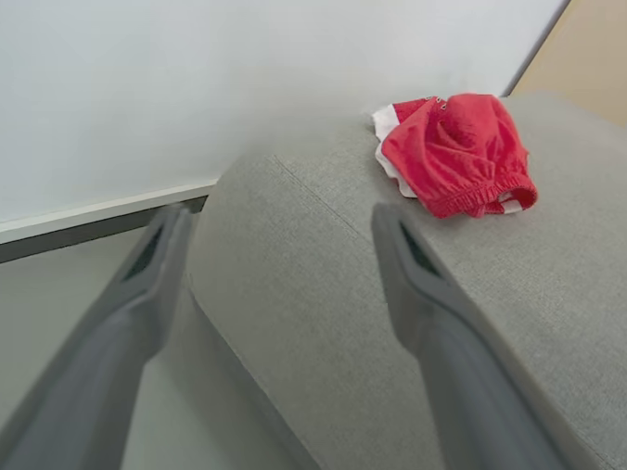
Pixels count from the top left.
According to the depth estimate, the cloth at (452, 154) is 41.5 centimeters from the camera.
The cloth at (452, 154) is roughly 13.3 centimeters across.
